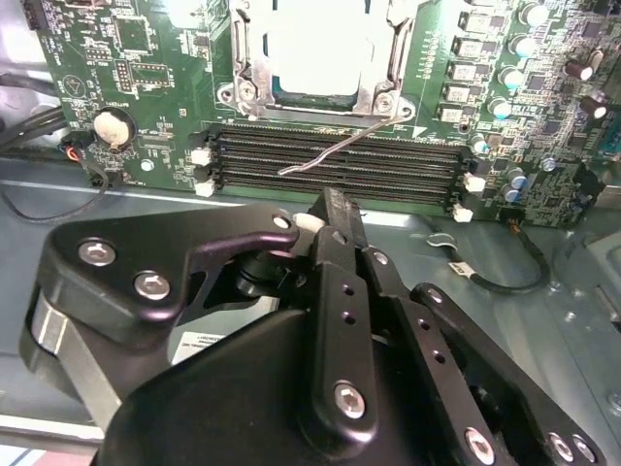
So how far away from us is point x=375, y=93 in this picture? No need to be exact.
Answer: 19cm from the camera.
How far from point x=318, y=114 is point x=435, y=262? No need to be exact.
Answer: Around 10cm.
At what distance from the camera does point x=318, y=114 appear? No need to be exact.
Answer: Roughly 20cm from the viewpoint.
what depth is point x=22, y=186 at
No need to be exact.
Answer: 24cm.
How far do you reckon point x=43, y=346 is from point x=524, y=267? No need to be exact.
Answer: Approximately 21cm.
